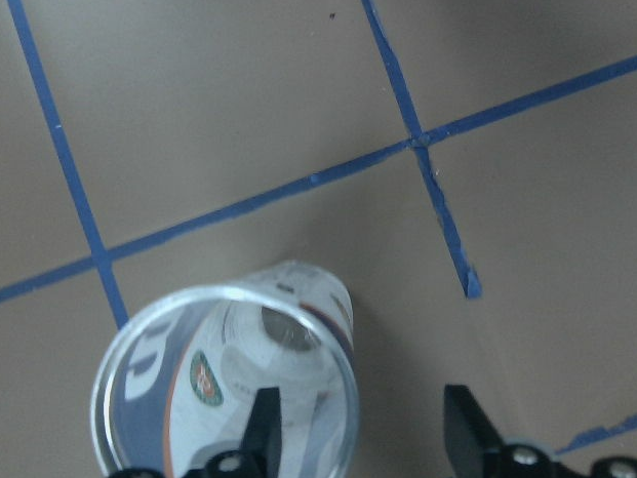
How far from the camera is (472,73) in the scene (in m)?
0.34

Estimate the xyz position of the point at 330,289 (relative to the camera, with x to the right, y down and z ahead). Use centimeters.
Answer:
(0.8, 3.2, 29.8)

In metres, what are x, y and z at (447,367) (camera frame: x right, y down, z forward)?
(0.091, 0.091, 0.333)

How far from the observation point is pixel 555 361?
0.33 meters

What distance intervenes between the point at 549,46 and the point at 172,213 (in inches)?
11.48

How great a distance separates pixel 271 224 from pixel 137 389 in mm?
158

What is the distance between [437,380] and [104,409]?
0.22 metres

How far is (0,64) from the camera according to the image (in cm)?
35.3

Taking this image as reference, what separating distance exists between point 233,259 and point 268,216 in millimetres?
39

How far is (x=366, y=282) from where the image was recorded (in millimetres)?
337

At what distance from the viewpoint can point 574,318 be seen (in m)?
0.33

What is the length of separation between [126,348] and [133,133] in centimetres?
18.6

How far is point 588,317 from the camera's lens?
0.33 metres

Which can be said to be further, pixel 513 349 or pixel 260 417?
pixel 513 349

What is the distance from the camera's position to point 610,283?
0.33 m

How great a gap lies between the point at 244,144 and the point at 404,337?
0.587 ft

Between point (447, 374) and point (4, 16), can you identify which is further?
point (4, 16)

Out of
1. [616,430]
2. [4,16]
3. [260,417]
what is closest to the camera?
[260,417]

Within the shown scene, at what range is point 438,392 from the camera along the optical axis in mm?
333

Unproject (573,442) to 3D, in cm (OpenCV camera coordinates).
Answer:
(17.8, 14.2, 32.7)

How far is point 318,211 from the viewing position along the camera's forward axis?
0.34 m

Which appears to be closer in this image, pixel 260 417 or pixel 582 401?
pixel 260 417

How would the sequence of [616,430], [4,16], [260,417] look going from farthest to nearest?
[4,16] → [616,430] → [260,417]
